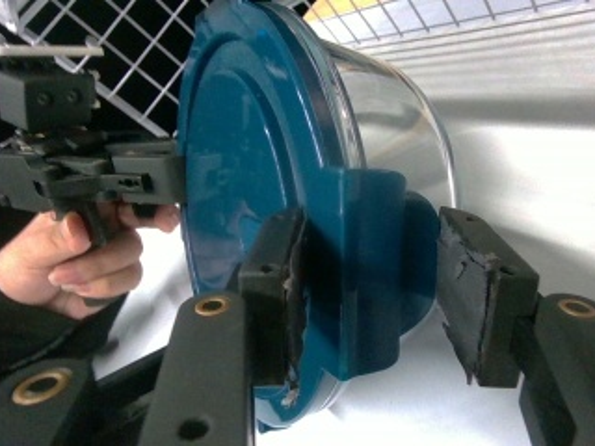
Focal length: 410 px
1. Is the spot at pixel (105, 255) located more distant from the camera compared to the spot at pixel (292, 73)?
yes
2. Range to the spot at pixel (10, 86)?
Looks like 9.1 inches.
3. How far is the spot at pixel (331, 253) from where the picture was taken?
Looks like 3.4 inches.
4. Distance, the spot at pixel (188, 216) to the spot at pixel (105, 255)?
2.9 inches
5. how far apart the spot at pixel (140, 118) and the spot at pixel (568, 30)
Estimated: 11.2 inches.
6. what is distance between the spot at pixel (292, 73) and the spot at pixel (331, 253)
It comes to 1.7 inches.
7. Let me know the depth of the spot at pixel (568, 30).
It's 7.2 inches away.
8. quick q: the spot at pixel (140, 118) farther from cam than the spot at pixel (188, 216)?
yes
